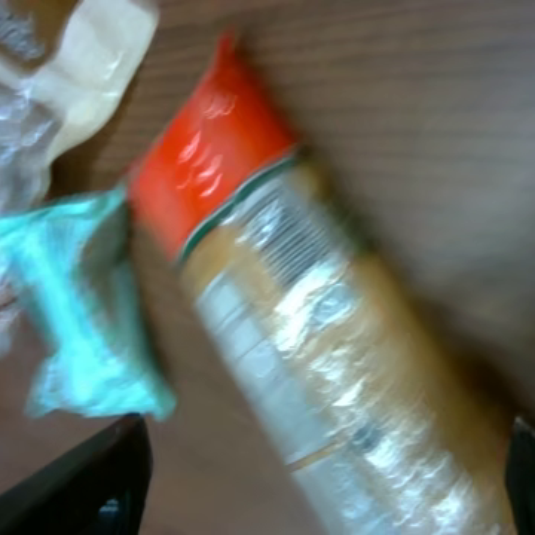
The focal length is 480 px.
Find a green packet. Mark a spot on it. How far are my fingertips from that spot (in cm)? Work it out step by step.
Where the fingertips would meet: at (324, 442), depth ~ 9.5 cm
Green packet: at (60, 242), depth ~ 25.0 cm
Forward = object depth - fingertip depth = 25.0 - 9.5 = 15.5 cm
Right of the fingertips ~ -13.8 cm
Down from the fingertips ~ -4.6 cm
Straight-line distance = sqrt(forward**2 + right**2 + down**2) = sqrt(15.5**2 + (-13.8)**2 + (-4.6)**2) = 21.3 cm
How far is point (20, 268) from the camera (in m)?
0.27
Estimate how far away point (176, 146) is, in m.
0.18
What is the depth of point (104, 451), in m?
0.08
